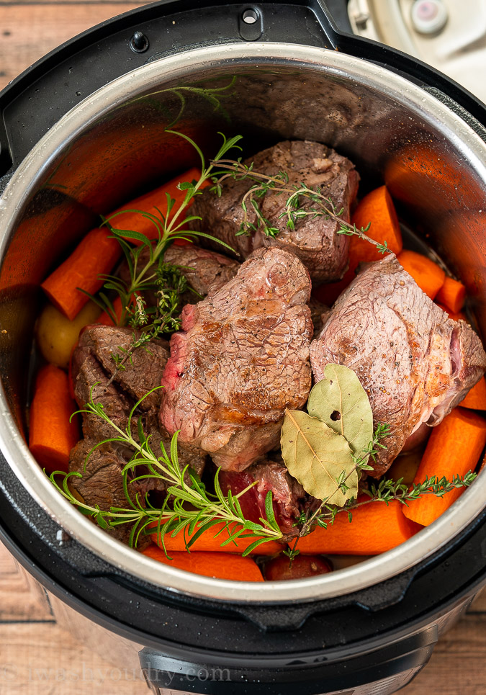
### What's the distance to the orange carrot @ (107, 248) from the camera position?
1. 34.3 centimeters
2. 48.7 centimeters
2. 48.7 centimeters

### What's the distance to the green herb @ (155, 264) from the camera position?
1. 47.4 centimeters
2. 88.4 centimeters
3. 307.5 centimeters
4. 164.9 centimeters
1. 47.4 centimeters

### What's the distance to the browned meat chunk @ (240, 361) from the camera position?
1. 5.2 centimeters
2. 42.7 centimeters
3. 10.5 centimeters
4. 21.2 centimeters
2. 42.7 centimeters

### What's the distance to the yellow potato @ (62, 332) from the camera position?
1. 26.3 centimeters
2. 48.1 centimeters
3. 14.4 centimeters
2. 48.1 centimeters

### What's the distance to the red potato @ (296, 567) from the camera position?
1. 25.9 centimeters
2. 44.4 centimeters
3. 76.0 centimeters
2. 44.4 centimeters

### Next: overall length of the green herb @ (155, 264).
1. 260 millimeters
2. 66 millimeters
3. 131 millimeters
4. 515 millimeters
3. 131 millimeters

